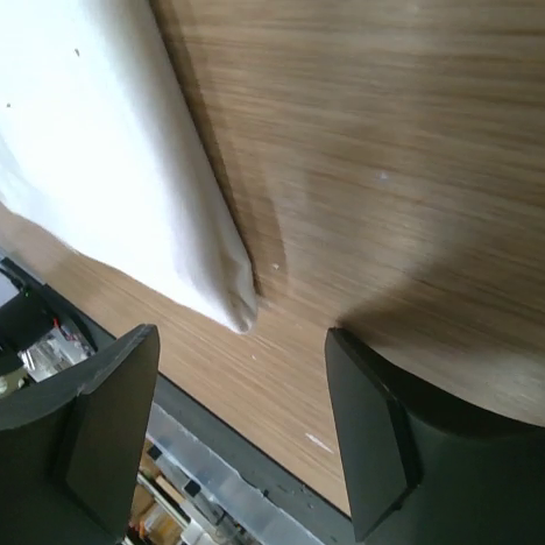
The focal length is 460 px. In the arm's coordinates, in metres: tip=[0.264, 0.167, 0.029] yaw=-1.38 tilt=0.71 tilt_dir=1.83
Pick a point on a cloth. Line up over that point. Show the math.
Cloth: at (56, 93)
Where the gripper would land: (280, 294)
Gap right in the image ~ -0.075 m
Gap up in the image ~ 0.055 m
Image right, in the arm's axes = (cos(yaw), sin(yaw)) = (cos(-1.38), sin(-1.38)) = (0.190, -0.982)
Image up, in the arm's axes = (-sin(yaw), cos(yaw)) = (0.982, 0.190)
Move = gap right * image right + gap up * image up = -0.075 * (0.190, -0.982) + 0.055 * (0.982, 0.190) = (0.040, 0.084) m
Target = tip + move = (0.264, 0.167) + (0.040, 0.084) = (0.304, 0.251) m
Distance to move = sqrt(0.040**2 + 0.084**2) = 0.093 m
Already lined up (within 0.02 m)? 0.093 >= 0.02, so no
